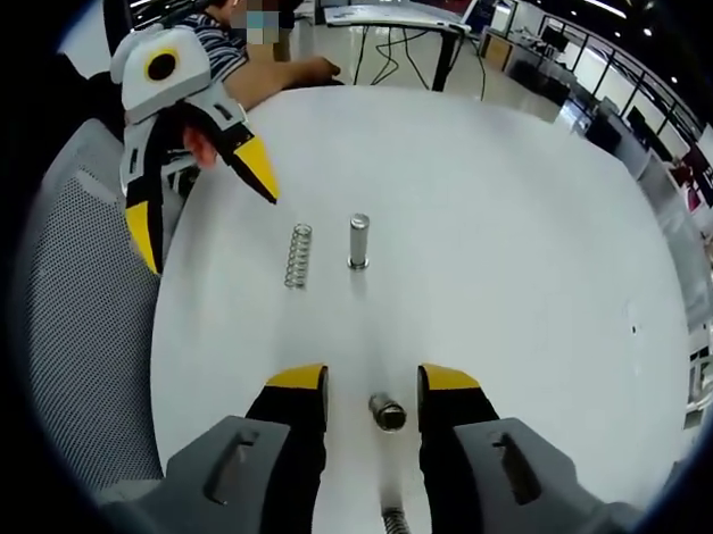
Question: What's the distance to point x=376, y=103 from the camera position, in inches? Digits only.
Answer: 12.6

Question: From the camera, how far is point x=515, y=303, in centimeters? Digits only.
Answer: 18.0

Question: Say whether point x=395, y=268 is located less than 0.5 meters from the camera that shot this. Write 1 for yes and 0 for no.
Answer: 1

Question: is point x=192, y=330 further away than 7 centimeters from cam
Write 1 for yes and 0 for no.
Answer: 1

